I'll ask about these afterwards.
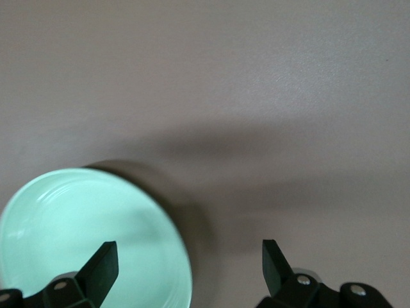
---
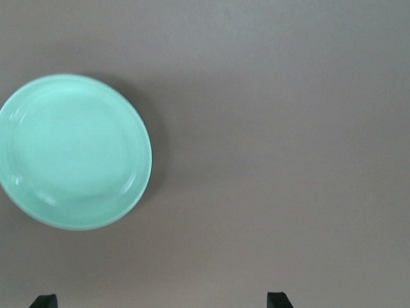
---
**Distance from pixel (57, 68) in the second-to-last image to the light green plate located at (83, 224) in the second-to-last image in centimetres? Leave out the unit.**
15.2

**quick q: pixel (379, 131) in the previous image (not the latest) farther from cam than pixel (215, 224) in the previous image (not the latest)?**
no

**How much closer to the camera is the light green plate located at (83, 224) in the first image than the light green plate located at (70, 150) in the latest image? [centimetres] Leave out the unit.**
20.2

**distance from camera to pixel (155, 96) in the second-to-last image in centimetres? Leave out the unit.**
21.6

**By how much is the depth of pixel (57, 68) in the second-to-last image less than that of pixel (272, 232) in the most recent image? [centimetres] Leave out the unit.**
27.6

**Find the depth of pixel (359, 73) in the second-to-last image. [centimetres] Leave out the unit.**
18.4

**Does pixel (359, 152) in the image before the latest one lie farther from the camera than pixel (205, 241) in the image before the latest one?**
no

